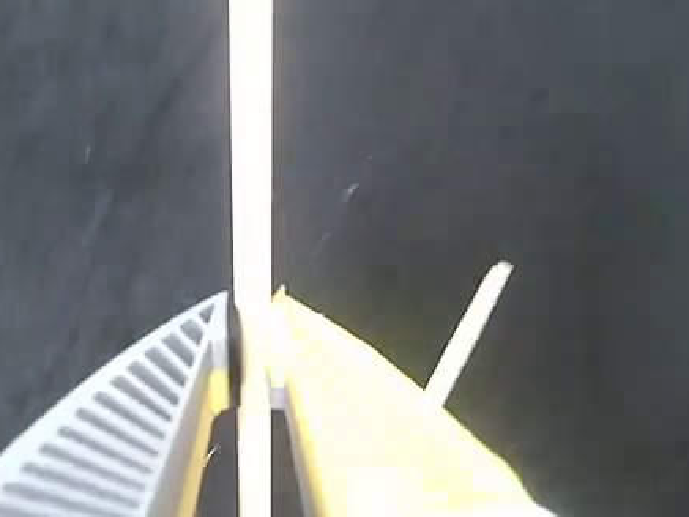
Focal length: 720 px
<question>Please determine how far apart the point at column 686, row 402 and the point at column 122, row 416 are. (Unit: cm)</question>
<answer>19.5 centimetres</answer>
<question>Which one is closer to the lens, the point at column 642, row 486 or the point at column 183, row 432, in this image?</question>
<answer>the point at column 183, row 432</answer>
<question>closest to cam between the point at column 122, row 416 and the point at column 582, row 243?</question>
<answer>the point at column 122, row 416</answer>
